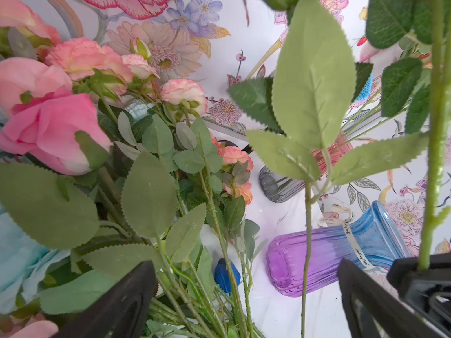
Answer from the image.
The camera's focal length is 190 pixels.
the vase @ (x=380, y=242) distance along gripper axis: 0.121 meters
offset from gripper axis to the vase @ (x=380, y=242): 0.179 meters right, then 0.114 meters down
